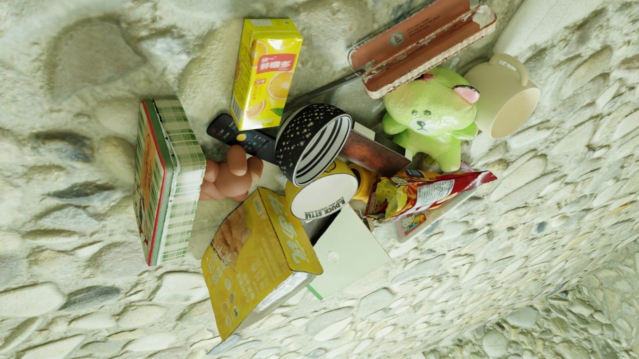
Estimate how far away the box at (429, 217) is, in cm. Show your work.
Edges: (395, 236), (473, 170)
Real span ≈ 21.6 cm
Apparent span = √((473 - 395)² + (236 - 170)²) = 102 px
Focal length ≈ 460 px
Distance from the camera = focal length · real span / apparent span = 460 · 21.6 / 102 = 97.4 cm
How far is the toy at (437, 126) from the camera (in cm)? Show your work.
Edges: (443, 67), (443, 171)
Real span ≈ 15.7 cm
Apparent span = 171 - 67 = 104 px
Distance from the camera = focal length · real span / apparent span = 460 · 15.7 / 104 = 69.4 cm
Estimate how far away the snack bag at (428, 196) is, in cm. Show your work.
Edges: (372, 186), (497, 178)
Real span ≈ 21.1 cm
Apparent span = √((497 - 372)² + (186 - 178)²) = 125 px
Distance from the camera = focal length · real span / apparent span = 460 · 21.1 / 125 = 77.6 cm
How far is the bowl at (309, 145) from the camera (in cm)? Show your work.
Edges: (342, 110), (287, 178)
Real span ≈ 12.1 cm
Apparent span = √((342 - 287)² + (178 - 110)²) = 87 px
Distance from the camera = focal length · real span / apparent span = 460 · 12.1 / 87 = 64.0 cm
